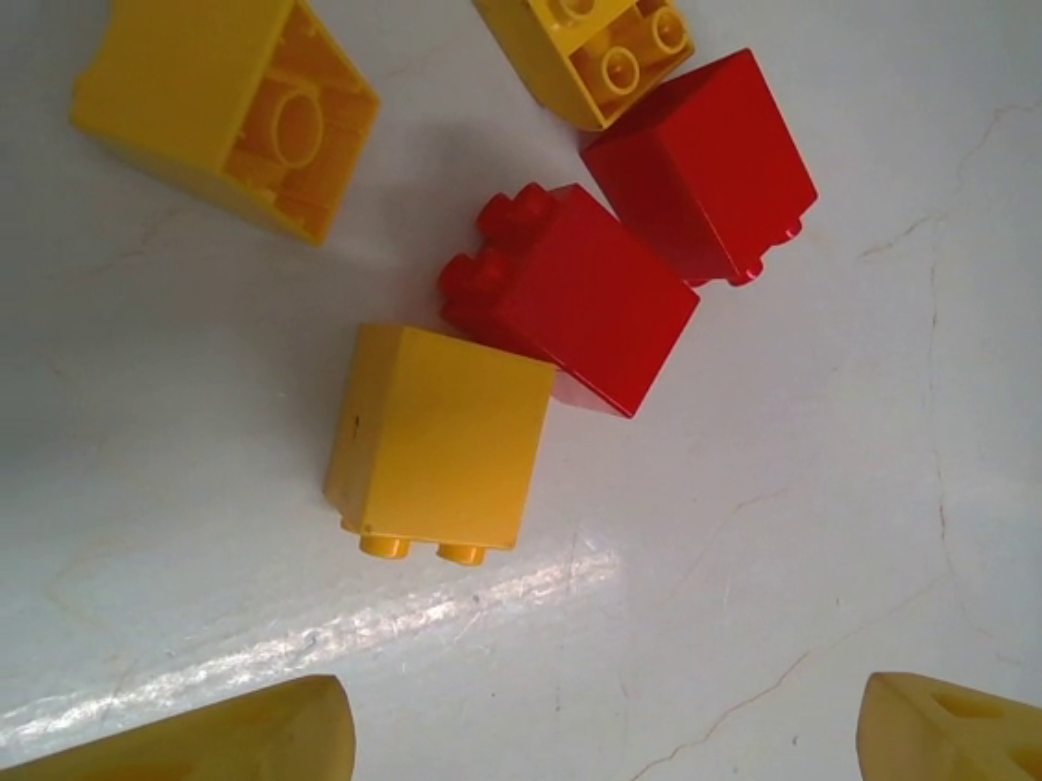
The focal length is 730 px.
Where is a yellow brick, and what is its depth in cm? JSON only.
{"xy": [440, 440], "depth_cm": 13.4}
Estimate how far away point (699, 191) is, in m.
0.155
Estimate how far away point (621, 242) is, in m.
0.147
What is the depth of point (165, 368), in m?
0.136
